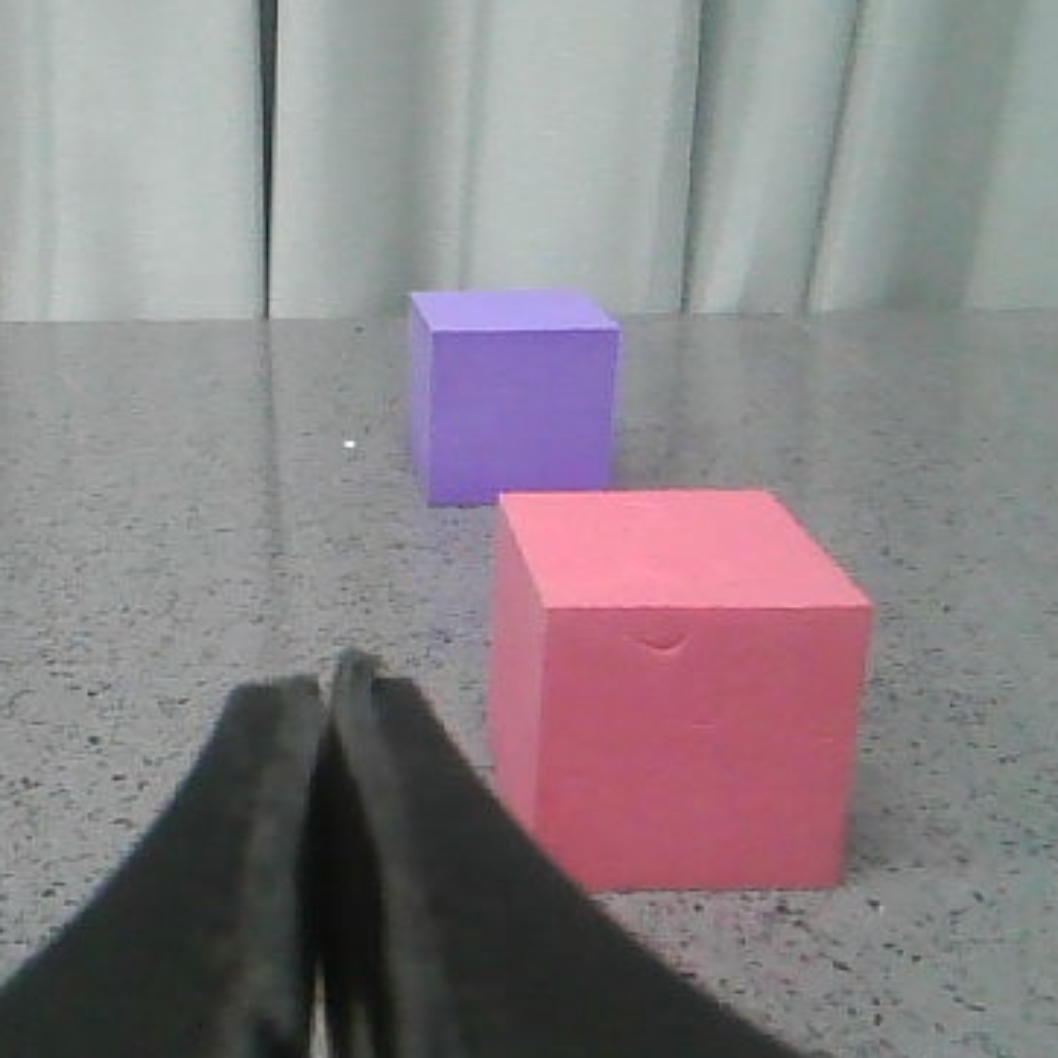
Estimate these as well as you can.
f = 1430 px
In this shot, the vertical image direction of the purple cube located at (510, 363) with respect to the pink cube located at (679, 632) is up.
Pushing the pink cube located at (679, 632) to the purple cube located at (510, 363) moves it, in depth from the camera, farther
